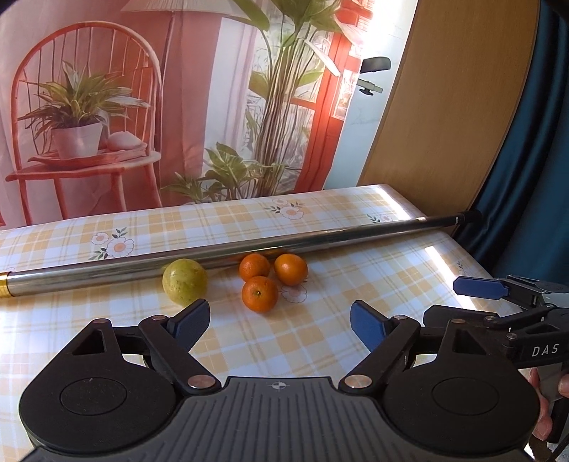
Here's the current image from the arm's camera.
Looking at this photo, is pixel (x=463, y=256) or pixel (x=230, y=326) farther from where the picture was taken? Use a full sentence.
Measured from the camera, the farther of pixel (x=463, y=256) and pixel (x=230, y=326) is pixel (x=463, y=256).
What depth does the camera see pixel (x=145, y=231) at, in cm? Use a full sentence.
The depth of pixel (x=145, y=231) is 33.1 cm.
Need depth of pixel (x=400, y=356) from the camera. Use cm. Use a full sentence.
Pixel (x=400, y=356) appears at a camera distance of 7.1 cm.
